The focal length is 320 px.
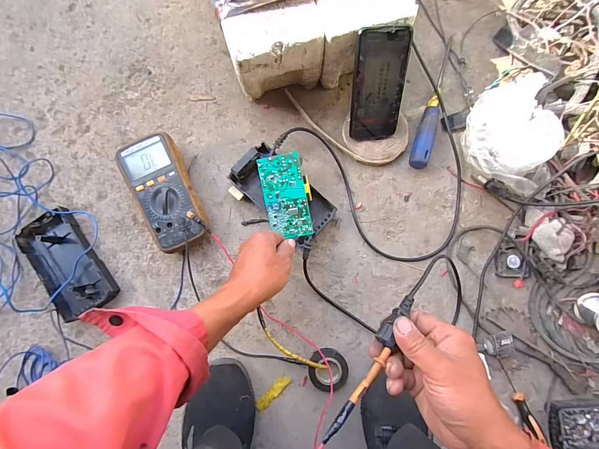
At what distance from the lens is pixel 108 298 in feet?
1.678

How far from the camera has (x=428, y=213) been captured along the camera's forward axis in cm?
56.7

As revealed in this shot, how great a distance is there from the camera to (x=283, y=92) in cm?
55.9

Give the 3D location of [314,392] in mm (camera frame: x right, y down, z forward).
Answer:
(24, 272, 525)

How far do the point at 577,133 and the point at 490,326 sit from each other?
1.125ft

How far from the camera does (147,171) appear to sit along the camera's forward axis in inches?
19.94

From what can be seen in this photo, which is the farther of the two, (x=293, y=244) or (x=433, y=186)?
(x=433, y=186)

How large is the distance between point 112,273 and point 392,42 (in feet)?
1.811

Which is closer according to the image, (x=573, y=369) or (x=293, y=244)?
(x=293, y=244)

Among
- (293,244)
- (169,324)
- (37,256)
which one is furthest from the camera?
(37,256)

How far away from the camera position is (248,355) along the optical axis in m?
0.524

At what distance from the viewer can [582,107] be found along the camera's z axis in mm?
501

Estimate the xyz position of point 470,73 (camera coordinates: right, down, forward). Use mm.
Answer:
(305, -270, 578)

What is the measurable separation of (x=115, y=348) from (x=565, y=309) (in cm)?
67.9

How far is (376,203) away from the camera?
56.2 centimetres

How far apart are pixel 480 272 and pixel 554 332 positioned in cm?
16.0

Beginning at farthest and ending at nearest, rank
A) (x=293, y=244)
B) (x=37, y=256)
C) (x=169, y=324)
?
(x=37, y=256)
(x=293, y=244)
(x=169, y=324)

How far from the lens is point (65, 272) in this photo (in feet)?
1.769

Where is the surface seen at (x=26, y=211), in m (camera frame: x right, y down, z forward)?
(-0.455, -0.021, 0.540)

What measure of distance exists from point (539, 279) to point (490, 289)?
83mm

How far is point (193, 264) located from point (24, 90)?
1.373 ft

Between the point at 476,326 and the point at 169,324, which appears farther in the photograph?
the point at 476,326

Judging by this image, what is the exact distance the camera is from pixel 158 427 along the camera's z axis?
285 mm
